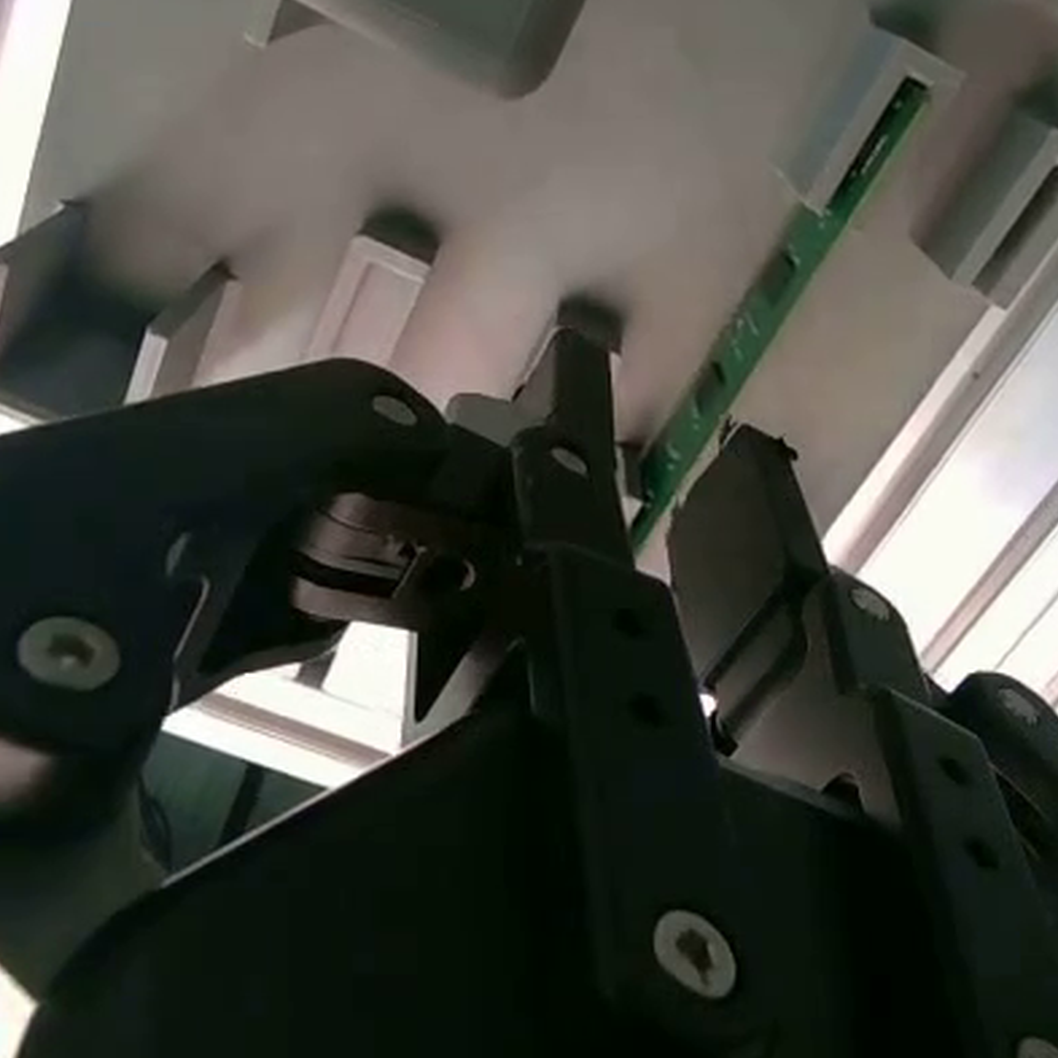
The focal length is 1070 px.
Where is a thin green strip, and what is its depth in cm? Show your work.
Location: (814, 232)
Opposite edges: (644, 500), (910, 82)
Apparent size = sqrt((910 - 644)^2 + (500 - 82)^2) = 495 px
Physical size ≈ 10.8 cm
Distance from the camera = focal length * physical size / apparent size = 1070 * 10.8 / 495 = 23.3 cm
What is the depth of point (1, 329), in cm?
21.6
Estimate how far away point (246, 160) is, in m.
0.231
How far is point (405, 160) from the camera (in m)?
0.230
